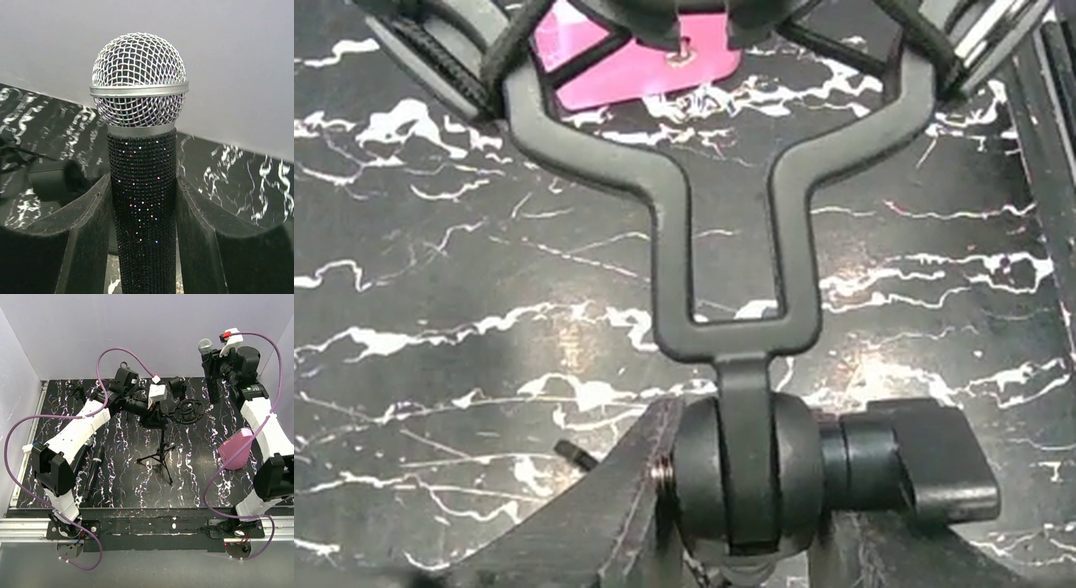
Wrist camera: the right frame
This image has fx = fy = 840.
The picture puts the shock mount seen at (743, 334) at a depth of 0.11 meters.
